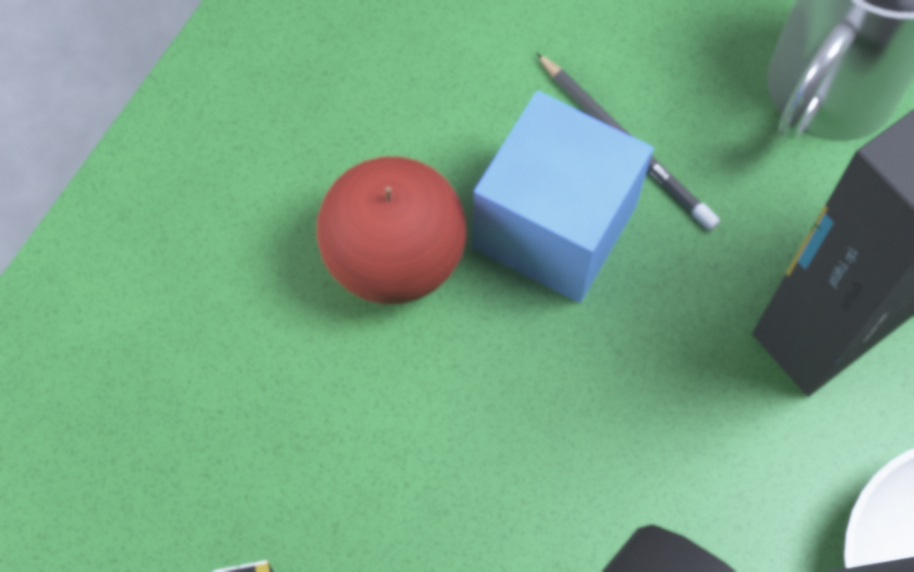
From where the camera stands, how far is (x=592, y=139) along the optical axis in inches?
25.09

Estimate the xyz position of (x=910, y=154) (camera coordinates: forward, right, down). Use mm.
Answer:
(495, 164, -47)

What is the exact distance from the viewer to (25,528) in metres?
0.625

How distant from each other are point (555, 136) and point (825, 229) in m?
0.144

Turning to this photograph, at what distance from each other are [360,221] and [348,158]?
0.300 feet

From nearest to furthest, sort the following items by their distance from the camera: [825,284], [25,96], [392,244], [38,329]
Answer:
[825,284] → [392,244] → [38,329] → [25,96]

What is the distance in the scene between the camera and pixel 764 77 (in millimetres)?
722

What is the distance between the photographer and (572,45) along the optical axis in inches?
28.71

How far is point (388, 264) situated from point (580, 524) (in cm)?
14.7

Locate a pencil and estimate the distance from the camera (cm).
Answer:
[654, 164], 69.3 cm

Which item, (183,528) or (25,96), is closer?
(183,528)

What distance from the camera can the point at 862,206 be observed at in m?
0.514

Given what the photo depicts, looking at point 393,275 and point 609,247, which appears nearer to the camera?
point 393,275

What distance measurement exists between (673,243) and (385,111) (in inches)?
6.42

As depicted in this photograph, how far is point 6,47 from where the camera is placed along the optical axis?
1.685m

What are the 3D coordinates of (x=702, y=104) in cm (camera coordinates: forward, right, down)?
(71.6, 12.8, -9.4)

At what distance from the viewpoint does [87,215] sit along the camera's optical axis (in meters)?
0.687

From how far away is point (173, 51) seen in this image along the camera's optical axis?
725 millimetres
